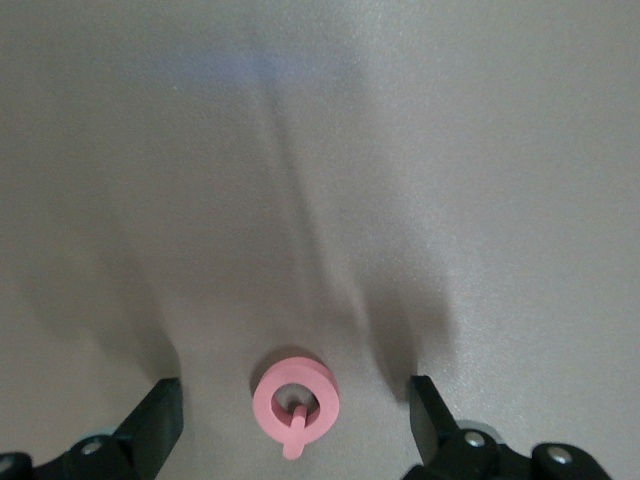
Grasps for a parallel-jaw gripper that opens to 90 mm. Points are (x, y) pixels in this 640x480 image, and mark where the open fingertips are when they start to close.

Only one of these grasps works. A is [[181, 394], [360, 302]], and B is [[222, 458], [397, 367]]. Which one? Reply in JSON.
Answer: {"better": "B", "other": "slips"}

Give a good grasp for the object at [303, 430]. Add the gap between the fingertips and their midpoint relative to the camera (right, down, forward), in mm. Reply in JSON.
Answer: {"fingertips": [[229, 388], [365, 405]], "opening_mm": 54, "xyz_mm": [-10, 61, 151]}

